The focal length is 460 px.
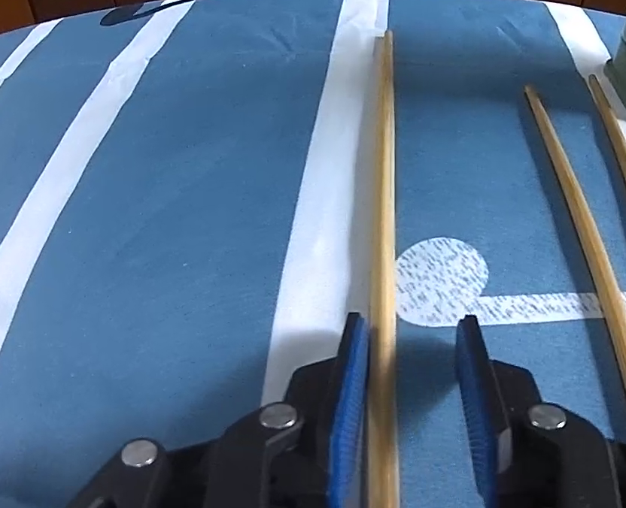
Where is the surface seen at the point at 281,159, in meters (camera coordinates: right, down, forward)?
(-0.013, -0.036, 0.177)

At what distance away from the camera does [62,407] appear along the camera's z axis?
0.418ft

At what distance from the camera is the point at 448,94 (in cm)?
19.2

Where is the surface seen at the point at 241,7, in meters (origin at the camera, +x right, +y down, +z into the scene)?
(-0.052, -0.152, 0.260)

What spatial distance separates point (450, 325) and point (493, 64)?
0.15 meters

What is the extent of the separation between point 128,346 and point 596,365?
0.14 meters

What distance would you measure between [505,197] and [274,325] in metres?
0.09

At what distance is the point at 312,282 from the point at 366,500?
2.66 inches

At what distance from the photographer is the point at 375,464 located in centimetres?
11.0

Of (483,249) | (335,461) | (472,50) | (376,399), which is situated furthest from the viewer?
(472,50)

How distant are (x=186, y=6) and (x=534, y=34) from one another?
22.4cm

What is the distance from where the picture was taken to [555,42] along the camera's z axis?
0.703 ft

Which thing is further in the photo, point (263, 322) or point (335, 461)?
point (263, 322)

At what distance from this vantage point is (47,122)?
0.708 feet

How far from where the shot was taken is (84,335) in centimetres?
14.1

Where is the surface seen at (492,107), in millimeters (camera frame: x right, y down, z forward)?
(77, -65, 184)

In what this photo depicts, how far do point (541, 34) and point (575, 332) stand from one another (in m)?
0.18

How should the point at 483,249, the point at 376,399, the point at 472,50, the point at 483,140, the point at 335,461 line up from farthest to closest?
the point at 472,50 > the point at 483,140 > the point at 483,249 > the point at 376,399 > the point at 335,461

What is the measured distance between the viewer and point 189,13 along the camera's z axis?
0.26 m

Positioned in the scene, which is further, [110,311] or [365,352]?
[110,311]

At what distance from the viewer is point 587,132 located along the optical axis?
17.1 centimetres

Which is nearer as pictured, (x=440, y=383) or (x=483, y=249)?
(x=440, y=383)

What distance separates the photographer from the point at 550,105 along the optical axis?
0.18m
